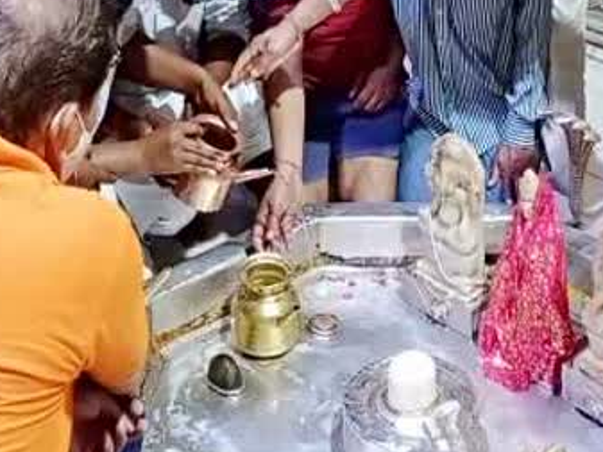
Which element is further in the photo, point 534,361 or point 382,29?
point 382,29

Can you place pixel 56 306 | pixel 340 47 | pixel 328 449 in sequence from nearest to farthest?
pixel 56 306 → pixel 328 449 → pixel 340 47

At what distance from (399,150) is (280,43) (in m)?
0.44

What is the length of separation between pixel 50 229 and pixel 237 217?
1477mm

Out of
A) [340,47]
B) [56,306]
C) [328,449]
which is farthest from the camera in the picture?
[340,47]

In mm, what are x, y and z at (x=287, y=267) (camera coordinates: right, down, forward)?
(-21, 62, 2051)

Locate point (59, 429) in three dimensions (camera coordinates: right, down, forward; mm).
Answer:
(-222, 188, 1277)

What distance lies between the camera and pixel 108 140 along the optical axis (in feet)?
7.45

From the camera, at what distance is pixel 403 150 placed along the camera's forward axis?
252 centimetres

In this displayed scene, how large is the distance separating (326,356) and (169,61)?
0.58 m

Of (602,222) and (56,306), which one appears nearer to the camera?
(56,306)

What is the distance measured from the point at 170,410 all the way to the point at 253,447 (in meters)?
0.14

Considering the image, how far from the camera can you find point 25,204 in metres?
1.18

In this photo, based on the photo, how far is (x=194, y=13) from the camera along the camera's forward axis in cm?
235

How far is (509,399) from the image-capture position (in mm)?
1877

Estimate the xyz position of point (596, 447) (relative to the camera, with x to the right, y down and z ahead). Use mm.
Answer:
(396, 299, 1783)

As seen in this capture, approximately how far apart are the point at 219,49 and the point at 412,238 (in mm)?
530

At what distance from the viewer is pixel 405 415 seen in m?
1.75

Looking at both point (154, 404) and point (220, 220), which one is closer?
point (154, 404)

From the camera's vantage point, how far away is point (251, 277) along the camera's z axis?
1.99m

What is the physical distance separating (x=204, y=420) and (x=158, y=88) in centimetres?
66

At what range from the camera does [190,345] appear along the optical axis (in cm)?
202

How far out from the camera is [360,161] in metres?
2.54
